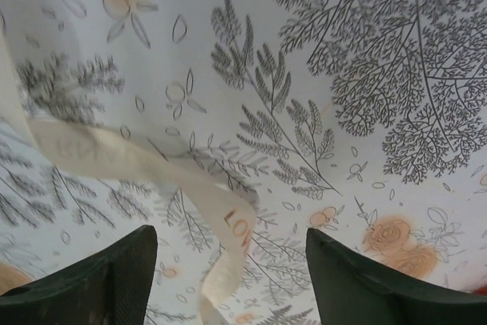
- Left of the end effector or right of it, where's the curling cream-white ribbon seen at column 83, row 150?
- left
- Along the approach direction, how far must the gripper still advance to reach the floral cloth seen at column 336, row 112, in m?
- It's 0.039 metres.
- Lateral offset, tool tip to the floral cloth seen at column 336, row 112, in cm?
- 4.8 centimetres to the right, more or less.
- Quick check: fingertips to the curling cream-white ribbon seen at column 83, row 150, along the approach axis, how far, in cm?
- Looks like 2.4 centimetres.
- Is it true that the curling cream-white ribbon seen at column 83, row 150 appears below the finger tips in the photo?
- No.
